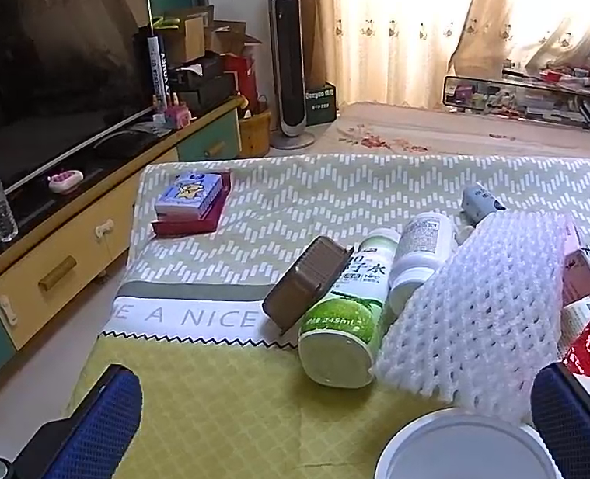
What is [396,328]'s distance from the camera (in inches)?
10.35

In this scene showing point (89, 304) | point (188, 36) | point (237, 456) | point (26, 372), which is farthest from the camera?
point (188, 36)

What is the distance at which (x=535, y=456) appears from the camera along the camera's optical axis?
7.95 inches

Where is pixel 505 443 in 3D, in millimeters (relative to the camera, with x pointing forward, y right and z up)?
(216, 108, -107)

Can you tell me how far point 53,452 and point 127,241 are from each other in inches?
65.32

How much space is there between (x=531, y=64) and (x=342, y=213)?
2.615 metres

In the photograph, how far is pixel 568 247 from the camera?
26.1cm

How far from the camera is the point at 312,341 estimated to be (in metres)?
0.294

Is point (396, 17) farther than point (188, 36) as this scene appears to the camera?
Yes

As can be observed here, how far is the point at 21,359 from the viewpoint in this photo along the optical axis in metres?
1.307

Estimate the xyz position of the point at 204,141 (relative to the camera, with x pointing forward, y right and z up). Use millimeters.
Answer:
(2024, -397, 422)

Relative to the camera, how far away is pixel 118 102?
1.872 metres

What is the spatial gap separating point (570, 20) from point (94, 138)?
2632 millimetres

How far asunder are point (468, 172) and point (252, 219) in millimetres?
262

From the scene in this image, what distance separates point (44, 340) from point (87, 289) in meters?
0.261

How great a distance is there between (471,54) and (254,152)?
145.3 cm

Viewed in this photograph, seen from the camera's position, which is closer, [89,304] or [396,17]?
[89,304]

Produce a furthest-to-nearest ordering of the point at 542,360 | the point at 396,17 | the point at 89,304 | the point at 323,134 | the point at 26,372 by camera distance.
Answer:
1. the point at 396,17
2. the point at 323,134
3. the point at 89,304
4. the point at 26,372
5. the point at 542,360

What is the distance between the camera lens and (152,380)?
0.331 metres

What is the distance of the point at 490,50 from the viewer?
257.2 centimetres

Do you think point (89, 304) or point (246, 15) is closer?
point (89, 304)

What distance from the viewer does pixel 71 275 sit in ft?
4.635

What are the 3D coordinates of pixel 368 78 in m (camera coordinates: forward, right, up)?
(2.896, 0.459, 1.027)
